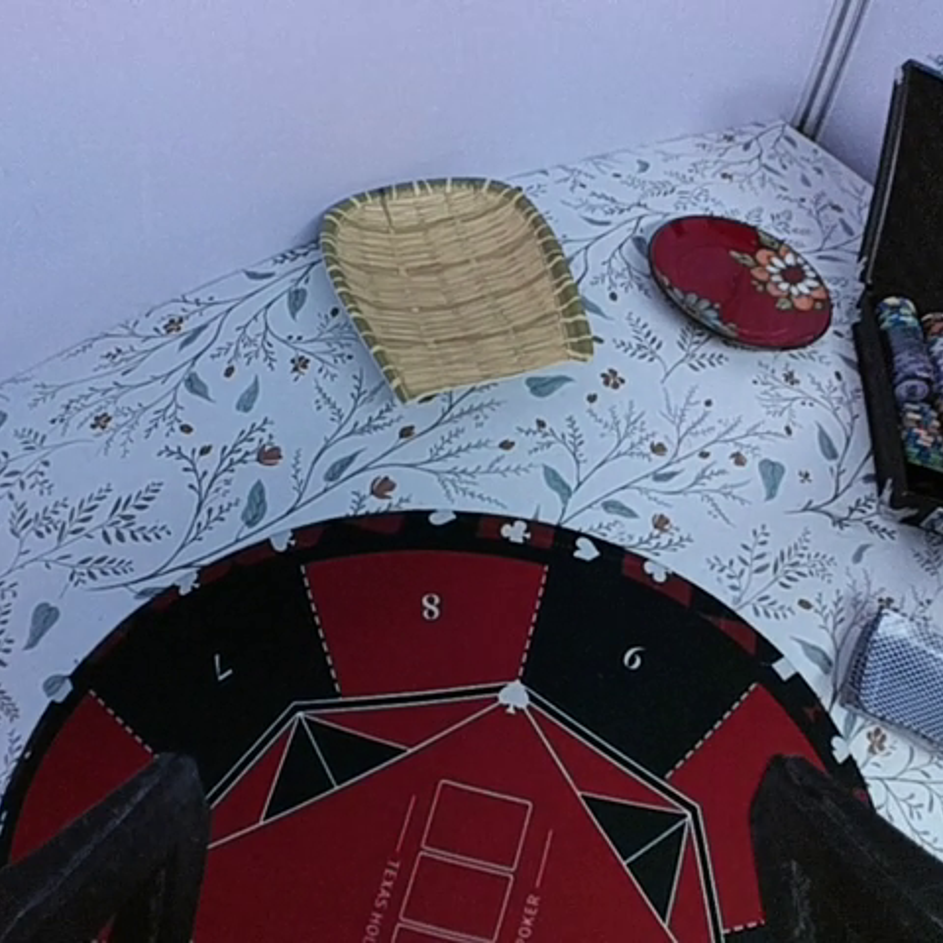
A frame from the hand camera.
How far are the fingers' ends from the woven straw basket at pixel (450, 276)? Reply in plain English. Answer: The gap from the gripper tips to the woven straw basket is around 430 mm.
